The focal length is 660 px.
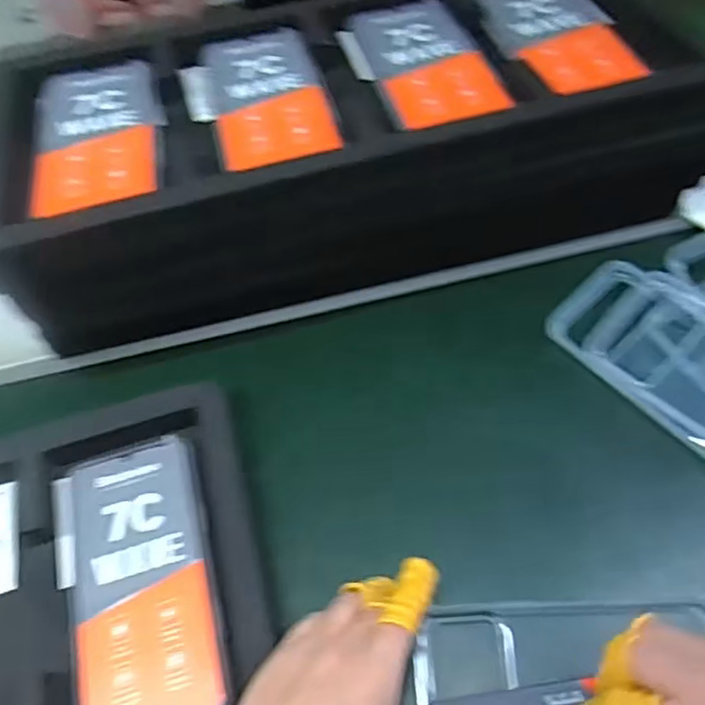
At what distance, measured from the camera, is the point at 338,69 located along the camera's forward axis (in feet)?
1.606

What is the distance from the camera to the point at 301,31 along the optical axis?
499 mm

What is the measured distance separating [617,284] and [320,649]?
1.047ft

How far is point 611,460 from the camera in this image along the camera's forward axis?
0.417 meters

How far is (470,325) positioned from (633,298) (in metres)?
0.116

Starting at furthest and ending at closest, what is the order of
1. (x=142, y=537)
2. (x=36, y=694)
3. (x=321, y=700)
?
(x=142, y=537), (x=36, y=694), (x=321, y=700)

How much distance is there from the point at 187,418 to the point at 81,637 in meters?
0.137

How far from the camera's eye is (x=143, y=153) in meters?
0.428

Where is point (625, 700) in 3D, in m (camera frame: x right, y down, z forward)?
(0.111, 0.141, 0.271)

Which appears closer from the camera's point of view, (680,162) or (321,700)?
(321,700)

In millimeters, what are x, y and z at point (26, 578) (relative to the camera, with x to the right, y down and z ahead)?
(-197, 137, 403)

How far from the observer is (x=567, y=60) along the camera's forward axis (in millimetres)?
449

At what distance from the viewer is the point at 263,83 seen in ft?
1.521

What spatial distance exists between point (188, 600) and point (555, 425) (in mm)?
256

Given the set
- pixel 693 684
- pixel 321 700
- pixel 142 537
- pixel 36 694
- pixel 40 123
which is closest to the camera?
pixel 693 684

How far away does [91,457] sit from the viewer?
428 mm

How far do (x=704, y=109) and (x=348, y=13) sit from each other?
0.890 feet

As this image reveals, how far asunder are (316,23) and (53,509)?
1.301ft

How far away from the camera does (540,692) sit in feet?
1.121

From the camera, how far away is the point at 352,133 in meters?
0.419

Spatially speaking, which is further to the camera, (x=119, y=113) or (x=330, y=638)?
(x=119, y=113)

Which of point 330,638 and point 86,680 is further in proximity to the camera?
point 86,680

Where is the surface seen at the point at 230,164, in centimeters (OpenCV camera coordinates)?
(-7.6, -11.8, 40.8)
